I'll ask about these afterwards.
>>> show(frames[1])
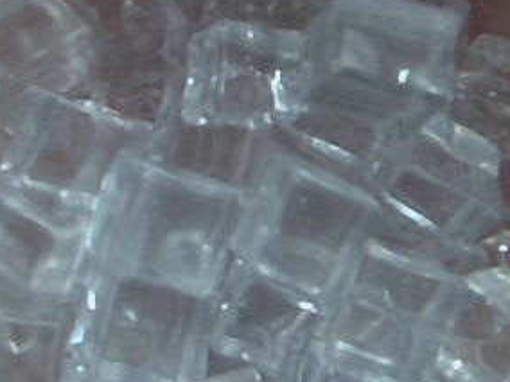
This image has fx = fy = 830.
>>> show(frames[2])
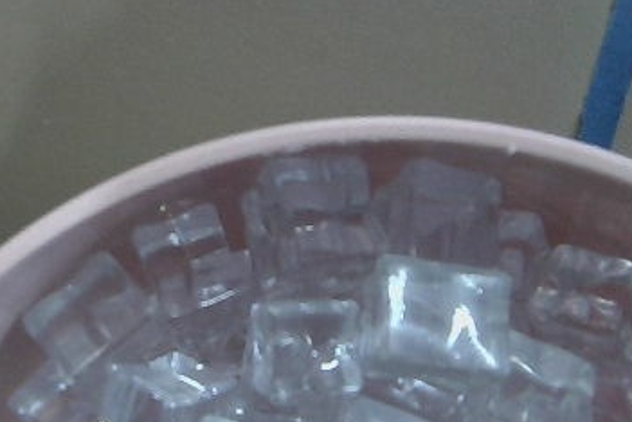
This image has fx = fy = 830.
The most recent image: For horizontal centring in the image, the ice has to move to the left.
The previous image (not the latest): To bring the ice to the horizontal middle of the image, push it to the right.
